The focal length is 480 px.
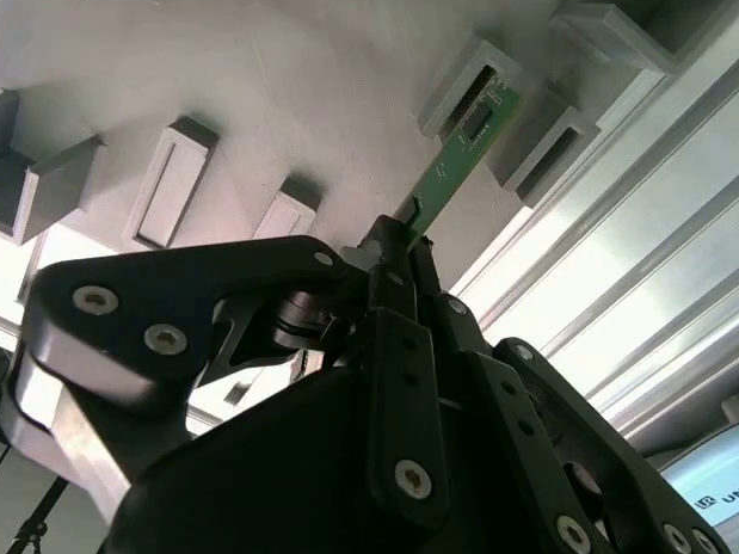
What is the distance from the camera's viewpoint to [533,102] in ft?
0.573

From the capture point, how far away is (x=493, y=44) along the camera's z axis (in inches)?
6.50

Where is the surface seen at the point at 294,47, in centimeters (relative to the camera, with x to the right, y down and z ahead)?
(-2.7, -8.2, 16.7)

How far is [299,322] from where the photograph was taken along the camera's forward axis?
0.369 ft

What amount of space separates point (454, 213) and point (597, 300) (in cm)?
8.9

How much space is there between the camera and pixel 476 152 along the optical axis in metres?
0.150

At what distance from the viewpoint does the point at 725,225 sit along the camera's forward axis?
20.6 centimetres

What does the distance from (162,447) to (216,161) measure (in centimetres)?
14.4

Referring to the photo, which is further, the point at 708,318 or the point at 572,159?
the point at 708,318

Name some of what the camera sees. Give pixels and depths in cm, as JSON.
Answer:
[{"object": "slotted holder", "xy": [450, 81], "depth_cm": 16.2}, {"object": "green circuit-board stick", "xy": [462, 153], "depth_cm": 15.3}]

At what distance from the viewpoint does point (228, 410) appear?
10.84 inches

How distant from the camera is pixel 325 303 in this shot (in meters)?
0.115

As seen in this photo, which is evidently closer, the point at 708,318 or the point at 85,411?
the point at 85,411

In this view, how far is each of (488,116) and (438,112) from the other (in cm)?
2.3

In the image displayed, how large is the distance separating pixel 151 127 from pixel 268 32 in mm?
60

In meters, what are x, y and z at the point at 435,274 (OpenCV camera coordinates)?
(0.020, -0.001, 0.145)

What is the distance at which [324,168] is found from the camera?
0.190 meters
